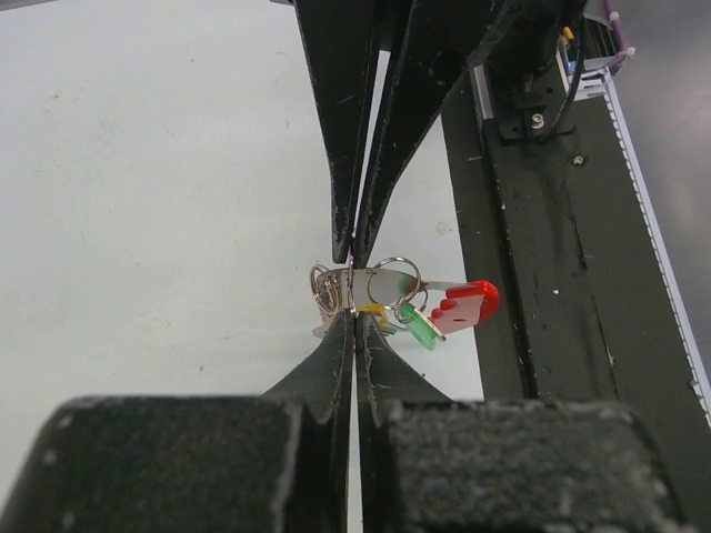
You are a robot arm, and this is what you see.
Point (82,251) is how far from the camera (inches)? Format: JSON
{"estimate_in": 17.9}
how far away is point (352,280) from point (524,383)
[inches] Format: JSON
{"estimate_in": 9.3}
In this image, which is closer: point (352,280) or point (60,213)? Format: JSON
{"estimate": "point (352,280)"}
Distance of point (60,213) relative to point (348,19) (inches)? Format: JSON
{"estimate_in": 19.3}
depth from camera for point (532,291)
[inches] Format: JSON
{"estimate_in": 14.8}
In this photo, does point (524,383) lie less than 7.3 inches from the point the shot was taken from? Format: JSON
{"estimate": false}
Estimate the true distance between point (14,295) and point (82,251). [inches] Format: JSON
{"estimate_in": 3.2}
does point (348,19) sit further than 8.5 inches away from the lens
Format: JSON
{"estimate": false}
